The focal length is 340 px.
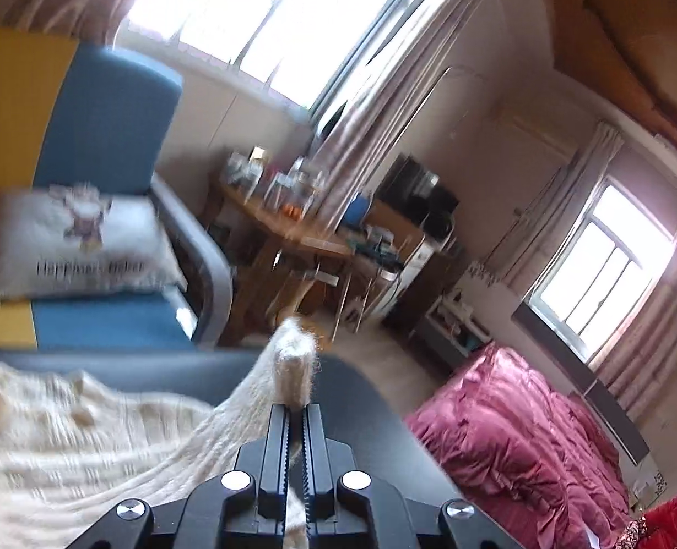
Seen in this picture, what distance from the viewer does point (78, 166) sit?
0.686 metres

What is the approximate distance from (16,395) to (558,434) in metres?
1.977

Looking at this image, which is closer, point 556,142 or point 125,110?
point 125,110

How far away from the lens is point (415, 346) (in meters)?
2.645

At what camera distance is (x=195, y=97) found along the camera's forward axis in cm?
111.0

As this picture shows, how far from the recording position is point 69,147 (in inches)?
25.30

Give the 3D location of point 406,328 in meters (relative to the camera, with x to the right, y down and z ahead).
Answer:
(0.563, 0.431, 2.721)

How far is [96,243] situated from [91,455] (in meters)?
0.589

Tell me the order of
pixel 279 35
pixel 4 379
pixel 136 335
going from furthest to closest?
pixel 279 35 → pixel 136 335 → pixel 4 379

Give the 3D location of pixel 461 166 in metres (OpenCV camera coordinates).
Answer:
(1.126, -0.997, 2.853)

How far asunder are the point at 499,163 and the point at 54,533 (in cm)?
327.8

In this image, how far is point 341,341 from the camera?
1961 millimetres

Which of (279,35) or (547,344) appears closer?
(279,35)

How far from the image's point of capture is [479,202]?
277.2 cm

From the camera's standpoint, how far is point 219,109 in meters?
1.216

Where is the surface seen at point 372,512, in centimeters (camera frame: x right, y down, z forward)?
(0.9, 5.1, 6.1)

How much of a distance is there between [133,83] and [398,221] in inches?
69.25

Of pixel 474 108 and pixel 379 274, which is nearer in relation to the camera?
pixel 379 274

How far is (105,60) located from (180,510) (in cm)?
103.5

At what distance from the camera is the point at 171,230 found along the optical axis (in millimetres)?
830

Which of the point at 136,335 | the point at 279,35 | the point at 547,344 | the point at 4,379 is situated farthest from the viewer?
the point at 547,344

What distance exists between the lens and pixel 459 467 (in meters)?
0.790

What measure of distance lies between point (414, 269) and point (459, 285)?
64.7cm
